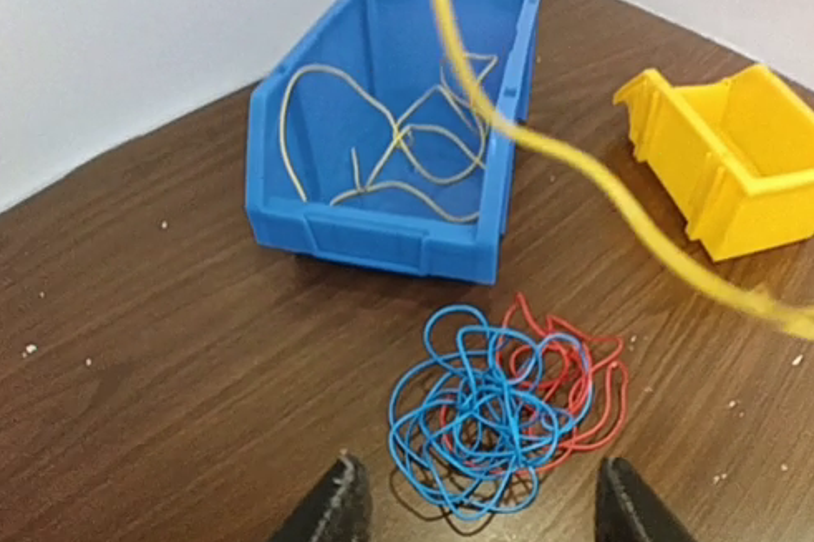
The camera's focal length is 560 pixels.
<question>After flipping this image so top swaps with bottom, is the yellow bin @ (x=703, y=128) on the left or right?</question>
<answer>right</answer>
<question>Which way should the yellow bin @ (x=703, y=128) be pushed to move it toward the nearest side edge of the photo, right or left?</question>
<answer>right</answer>
